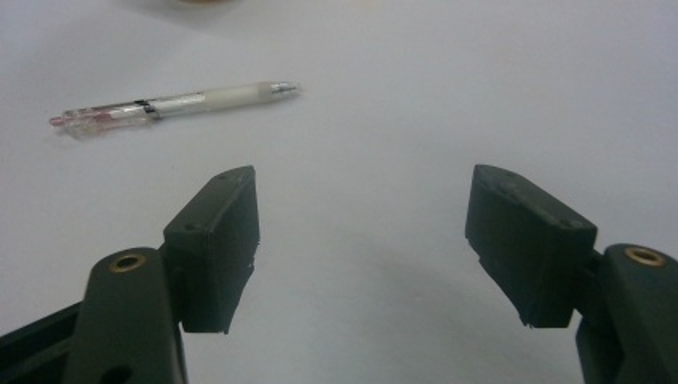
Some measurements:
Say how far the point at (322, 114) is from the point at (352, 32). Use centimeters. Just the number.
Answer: 7.4
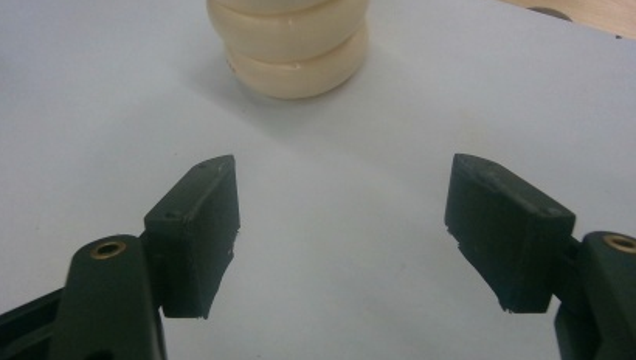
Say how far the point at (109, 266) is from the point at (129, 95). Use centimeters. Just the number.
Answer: 23.2
